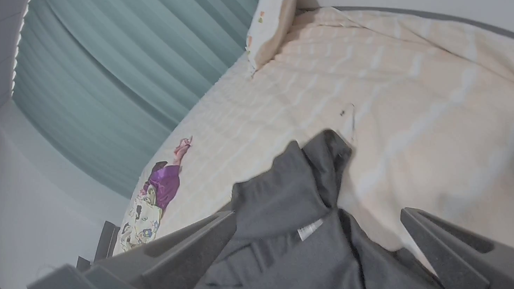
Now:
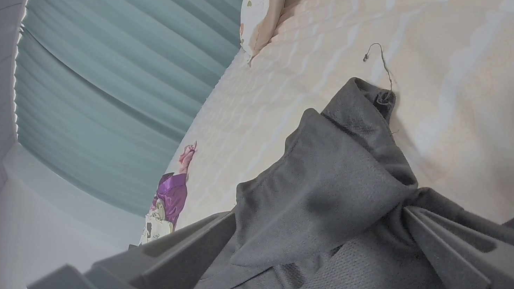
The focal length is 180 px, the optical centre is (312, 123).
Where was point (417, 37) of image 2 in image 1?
[379, 109]
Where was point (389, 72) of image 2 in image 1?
[354, 131]
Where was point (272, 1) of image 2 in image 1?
[281, 22]
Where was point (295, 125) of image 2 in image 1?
[282, 149]
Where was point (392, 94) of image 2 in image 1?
[350, 150]
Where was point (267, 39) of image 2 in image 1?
[271, 55]
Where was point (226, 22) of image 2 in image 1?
[234, 22]
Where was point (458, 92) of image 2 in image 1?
[389, 161]
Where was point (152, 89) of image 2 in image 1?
[153, 74]
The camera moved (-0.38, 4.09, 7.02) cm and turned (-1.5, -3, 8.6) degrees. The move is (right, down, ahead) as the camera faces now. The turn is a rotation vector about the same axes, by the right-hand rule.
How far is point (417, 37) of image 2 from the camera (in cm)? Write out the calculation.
Same point in image 1: (379, 109)
Lens distortion: too large to triangulate
Depth ≈ 13.6 cm
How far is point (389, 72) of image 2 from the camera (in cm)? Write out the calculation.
Same point in image 1: (354, 131)
Lens distortion: too large to triangulate
Depth ≈ 15.1 cm
